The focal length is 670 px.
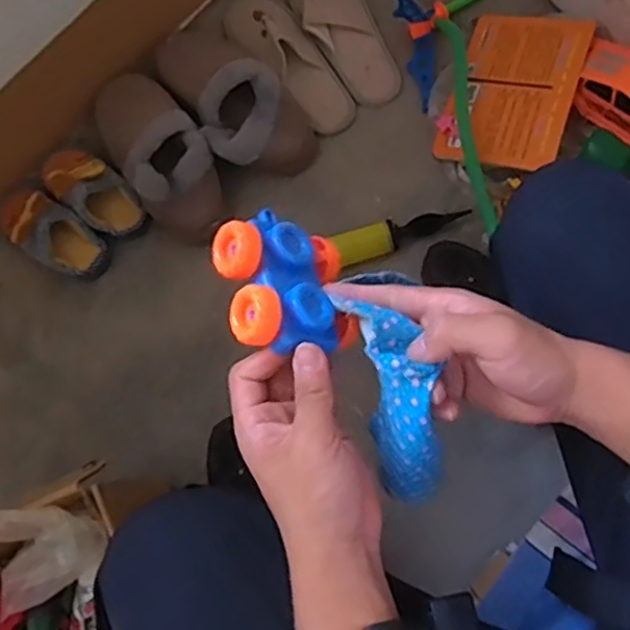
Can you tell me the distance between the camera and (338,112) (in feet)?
3.270

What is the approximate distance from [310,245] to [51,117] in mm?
886

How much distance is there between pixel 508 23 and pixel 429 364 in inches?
31.56

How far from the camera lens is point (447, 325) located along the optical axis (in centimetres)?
36.0

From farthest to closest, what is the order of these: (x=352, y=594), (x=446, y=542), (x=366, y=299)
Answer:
(x=446, y=542), (x=366, y=299), (x=352, y=594)

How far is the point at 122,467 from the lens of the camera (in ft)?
2.988

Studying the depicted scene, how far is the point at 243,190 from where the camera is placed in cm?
94.8

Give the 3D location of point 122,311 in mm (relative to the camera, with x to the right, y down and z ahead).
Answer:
(-260, -5, 961)

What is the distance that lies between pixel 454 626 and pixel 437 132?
733mm

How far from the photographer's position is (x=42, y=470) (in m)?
0.929

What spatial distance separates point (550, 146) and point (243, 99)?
0.435m

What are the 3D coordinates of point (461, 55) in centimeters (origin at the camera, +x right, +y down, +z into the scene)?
(20.7, -36.5, 91.9)

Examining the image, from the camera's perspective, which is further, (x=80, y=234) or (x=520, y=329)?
(x=80, y=234)

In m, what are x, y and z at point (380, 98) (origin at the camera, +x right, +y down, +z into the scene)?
(0.100, -0.326, 0.997)

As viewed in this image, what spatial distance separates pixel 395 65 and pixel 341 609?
843 millimetres

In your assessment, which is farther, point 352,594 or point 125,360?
point 125,360

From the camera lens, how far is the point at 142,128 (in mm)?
940

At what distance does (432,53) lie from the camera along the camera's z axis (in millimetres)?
986

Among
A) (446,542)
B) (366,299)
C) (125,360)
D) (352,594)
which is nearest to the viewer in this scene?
(352,594)

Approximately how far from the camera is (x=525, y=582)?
546mm

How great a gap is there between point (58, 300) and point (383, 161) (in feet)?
1.621

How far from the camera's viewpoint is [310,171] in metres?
0.968

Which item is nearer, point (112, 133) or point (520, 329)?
point (520, 329)
